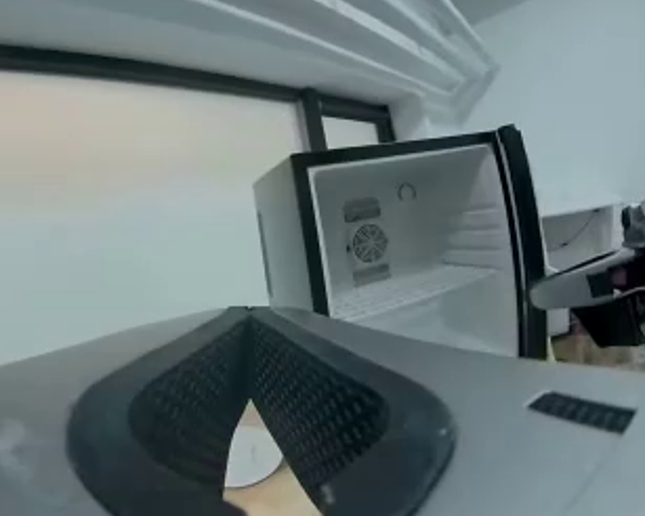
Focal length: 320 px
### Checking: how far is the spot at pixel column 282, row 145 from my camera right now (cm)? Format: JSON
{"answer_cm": 147.8}

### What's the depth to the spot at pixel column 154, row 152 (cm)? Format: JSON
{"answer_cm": 98.9}

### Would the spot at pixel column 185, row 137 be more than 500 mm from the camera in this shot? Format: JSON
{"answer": true}

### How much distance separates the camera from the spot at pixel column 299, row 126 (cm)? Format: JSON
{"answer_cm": 157.5}

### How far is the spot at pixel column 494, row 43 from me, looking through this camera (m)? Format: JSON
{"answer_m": 2.342}

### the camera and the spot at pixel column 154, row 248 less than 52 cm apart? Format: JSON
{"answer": false}

